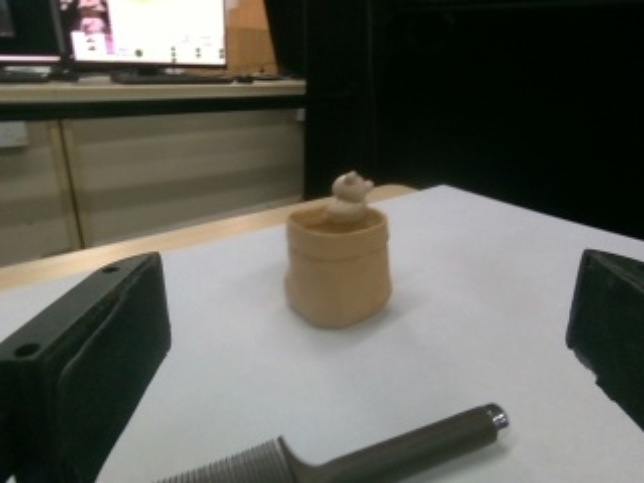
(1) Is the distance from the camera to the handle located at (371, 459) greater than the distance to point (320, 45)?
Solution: No
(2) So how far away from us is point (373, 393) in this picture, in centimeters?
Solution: 27 centimetres
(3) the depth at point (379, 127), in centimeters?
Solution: 141 centimetres
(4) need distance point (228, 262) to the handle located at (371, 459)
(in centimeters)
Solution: 26 centimetres
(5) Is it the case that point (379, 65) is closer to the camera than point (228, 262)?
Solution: No
